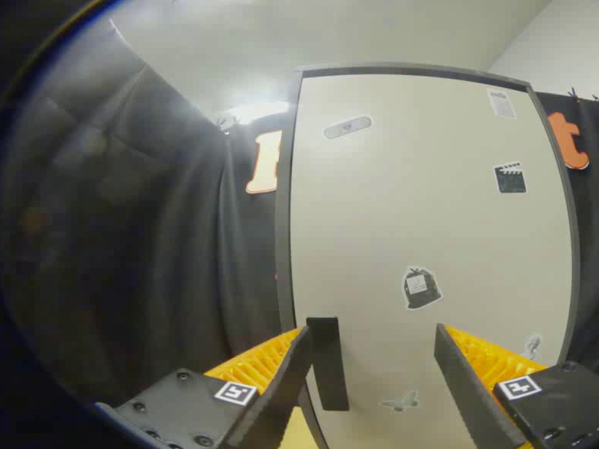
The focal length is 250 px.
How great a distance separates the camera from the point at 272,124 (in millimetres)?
856

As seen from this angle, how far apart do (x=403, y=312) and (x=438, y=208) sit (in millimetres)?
111

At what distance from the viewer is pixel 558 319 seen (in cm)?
13.7

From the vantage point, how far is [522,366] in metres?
0.058

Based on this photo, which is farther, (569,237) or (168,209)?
(168,209)

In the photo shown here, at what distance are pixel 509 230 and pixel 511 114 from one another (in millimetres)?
165

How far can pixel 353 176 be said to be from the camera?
0.710ft

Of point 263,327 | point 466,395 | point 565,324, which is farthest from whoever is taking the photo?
point 263,327

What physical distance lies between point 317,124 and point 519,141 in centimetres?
22.1

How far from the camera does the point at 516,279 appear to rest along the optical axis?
0.162m

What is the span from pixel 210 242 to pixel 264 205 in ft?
0.783

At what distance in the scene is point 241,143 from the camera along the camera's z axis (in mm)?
885

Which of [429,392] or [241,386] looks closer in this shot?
[241,386]

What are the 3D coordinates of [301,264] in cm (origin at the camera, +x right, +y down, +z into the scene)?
(0.1, 3.9, 21.5)

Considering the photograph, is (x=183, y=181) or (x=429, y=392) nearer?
(x=429, y=392)

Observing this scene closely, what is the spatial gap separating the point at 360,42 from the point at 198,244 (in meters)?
1.415

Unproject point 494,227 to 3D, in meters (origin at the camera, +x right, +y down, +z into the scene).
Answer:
(0.174, 0.002, 0.177)

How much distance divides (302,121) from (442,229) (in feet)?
0.598

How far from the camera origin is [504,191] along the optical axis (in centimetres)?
17.8

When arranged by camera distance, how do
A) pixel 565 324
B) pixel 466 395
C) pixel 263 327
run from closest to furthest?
pixel 466 395 < pixel 565 324 < pixel 263 327

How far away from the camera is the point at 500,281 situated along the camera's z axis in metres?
0.167

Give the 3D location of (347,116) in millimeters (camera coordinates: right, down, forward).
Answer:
(41, -124, 227)

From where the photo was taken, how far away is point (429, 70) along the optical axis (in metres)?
0.213
